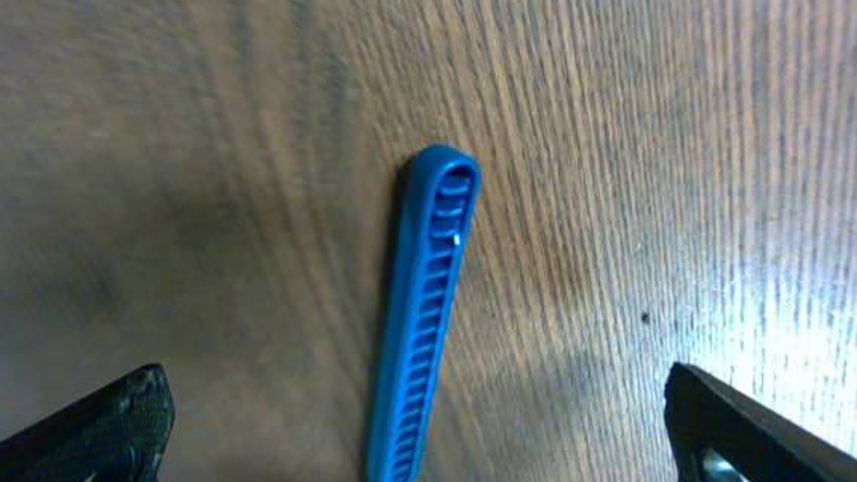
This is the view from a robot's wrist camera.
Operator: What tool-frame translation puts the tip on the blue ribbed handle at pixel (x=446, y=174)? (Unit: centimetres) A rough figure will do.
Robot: 1 to the right, 4 up, 1 forward
